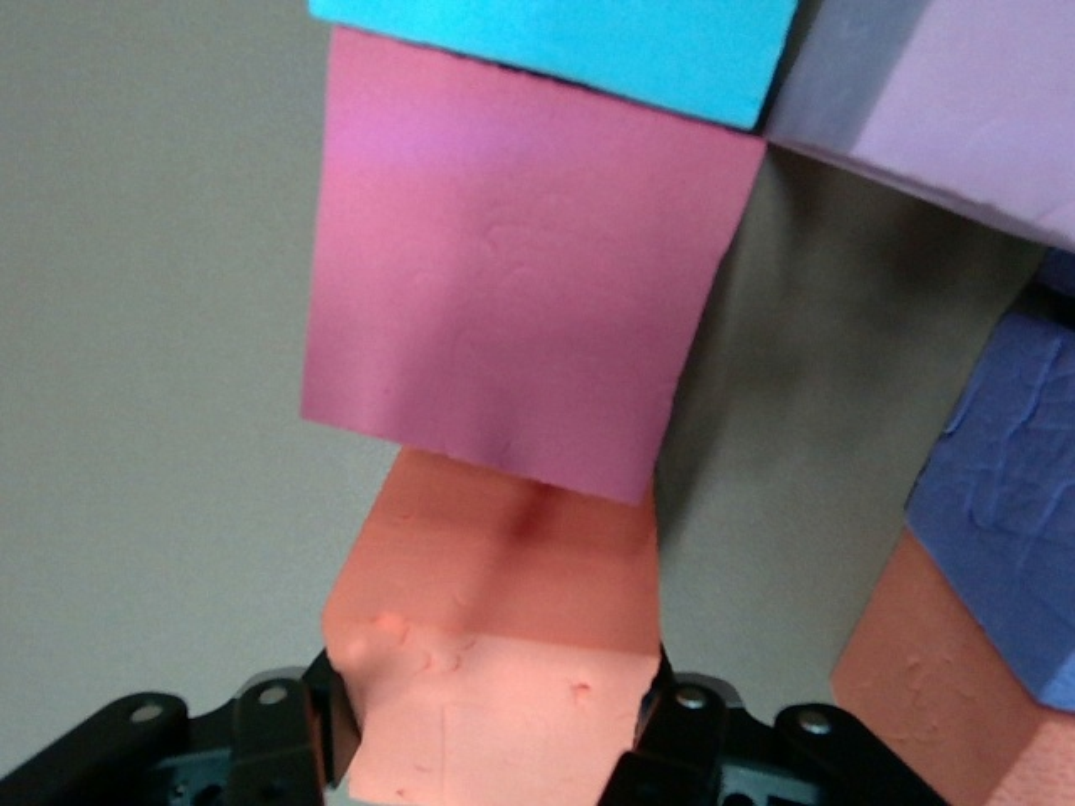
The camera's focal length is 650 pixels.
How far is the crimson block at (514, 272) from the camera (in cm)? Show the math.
Physical span ≈ 5.8 cm
Edge pixels: (317, 220), (698, 322)
Apparent span = sqrt((698 - 317)^2 + (322 - 220)^2) = 394 px
Depth = focal length * physical span / apparent span = 650 * 5.8 / 394 = 9.6 cm
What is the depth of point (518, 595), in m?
0.122
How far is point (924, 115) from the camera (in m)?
0.082
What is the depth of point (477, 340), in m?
0.100
